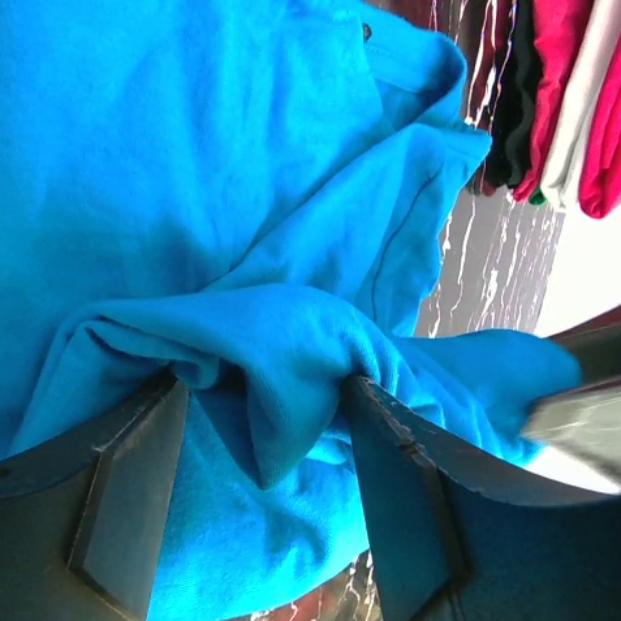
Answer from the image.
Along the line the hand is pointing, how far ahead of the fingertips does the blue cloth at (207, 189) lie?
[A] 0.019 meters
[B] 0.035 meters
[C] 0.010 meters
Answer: B
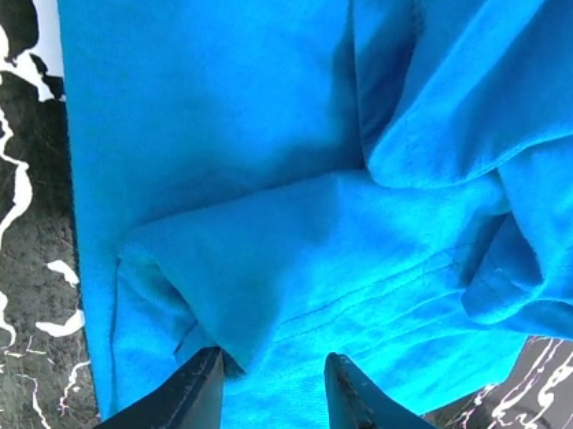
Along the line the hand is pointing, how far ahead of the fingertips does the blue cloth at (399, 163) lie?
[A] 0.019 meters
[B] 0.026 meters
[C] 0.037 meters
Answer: C
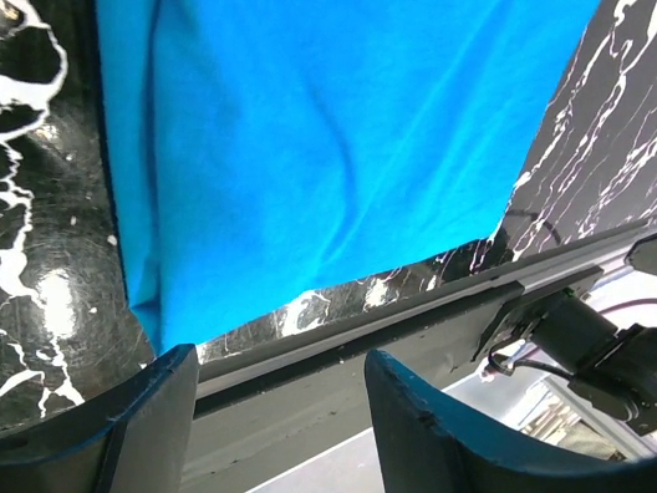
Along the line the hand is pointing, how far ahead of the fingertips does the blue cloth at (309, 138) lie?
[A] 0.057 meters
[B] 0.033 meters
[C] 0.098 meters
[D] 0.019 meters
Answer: A
